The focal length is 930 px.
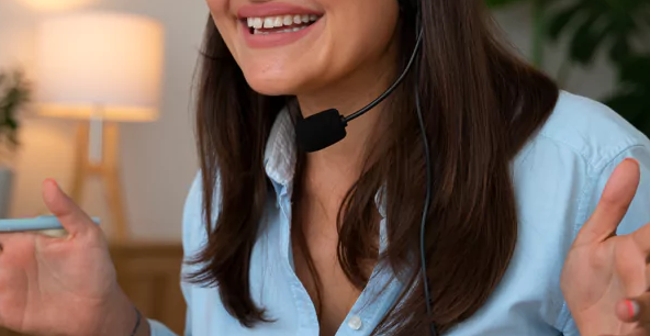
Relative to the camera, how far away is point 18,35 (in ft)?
9.79

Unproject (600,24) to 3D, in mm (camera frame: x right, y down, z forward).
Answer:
(939, -492, 3280)

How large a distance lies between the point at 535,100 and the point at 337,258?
286 millimetres

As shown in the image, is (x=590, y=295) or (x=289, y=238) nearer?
(x=590, y=295)

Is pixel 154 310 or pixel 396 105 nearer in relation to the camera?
pixel 396 105

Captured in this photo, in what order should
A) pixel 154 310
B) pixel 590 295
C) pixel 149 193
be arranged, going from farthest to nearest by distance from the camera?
pixel 149 193 > pixel 154 310 > pixel 590 295

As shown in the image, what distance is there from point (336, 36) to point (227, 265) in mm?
310

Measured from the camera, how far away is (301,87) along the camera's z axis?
1078 mm

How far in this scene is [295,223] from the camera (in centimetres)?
116

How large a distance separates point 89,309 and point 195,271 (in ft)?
0.62

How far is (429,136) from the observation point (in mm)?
1053

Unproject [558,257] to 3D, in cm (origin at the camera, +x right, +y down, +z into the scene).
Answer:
(23, 9, 96)

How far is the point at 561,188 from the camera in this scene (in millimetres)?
982

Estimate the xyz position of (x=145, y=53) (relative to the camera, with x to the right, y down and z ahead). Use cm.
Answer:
(-54, -35, 278)

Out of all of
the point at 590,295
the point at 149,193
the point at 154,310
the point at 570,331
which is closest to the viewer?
the point at 590,295

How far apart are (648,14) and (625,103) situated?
16.6 inches

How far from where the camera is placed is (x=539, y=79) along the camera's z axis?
44.0 inches

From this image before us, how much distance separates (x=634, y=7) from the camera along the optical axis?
3167mm

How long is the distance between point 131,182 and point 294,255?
88.1 inches

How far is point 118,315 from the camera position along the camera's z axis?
1.04m

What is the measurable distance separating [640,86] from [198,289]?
87.5 inches

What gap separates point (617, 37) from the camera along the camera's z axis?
320 cm

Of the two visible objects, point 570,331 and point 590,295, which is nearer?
point 590,295
